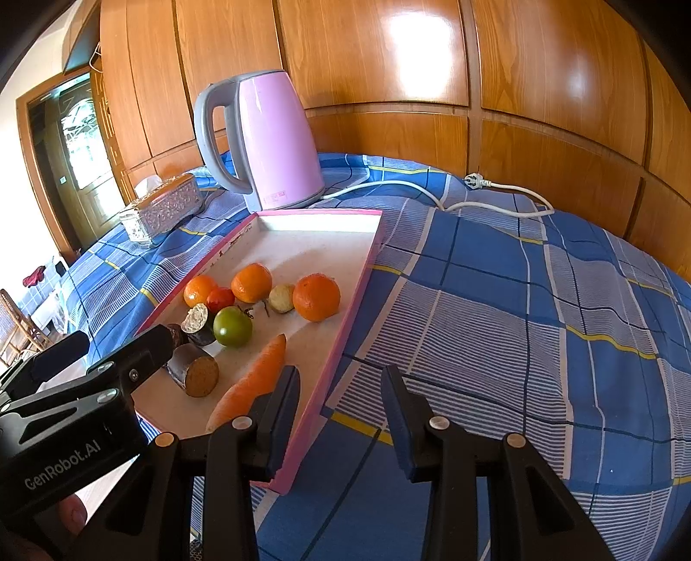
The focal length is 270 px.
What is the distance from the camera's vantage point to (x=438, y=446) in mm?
68

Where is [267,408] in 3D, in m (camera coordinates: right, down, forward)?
(-0.025, 0.038, 0.085)

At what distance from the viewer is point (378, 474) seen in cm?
13.2

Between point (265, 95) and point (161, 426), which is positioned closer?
point (161, 426)

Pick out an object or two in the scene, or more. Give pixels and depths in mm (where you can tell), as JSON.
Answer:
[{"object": "silver tissue box", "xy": [162, 207], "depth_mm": 426}, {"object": "green tomato", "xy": [233, 327], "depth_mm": 198}, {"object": "carrot", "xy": [255, 382], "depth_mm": 157}, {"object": "pink-rimmed tray", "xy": [346, 311]}, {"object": "pink kettle", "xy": [264, 138], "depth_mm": 324}]

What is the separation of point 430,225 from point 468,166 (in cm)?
23.3

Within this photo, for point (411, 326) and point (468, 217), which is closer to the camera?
point (411, 326)

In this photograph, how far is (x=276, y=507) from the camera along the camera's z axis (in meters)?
0.120

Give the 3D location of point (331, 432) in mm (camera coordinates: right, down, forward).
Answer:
(-5, 85, 156)

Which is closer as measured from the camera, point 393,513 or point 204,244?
point 393,513

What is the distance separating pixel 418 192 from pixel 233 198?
1.253 ft

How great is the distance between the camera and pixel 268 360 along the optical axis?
17.9cm

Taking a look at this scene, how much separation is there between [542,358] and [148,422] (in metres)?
0.306

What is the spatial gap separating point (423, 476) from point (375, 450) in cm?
9.0

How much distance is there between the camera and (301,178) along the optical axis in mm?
383

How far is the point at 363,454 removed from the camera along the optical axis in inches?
5.64

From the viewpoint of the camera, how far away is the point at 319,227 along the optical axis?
1.115 feet

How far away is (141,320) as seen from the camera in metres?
0.252
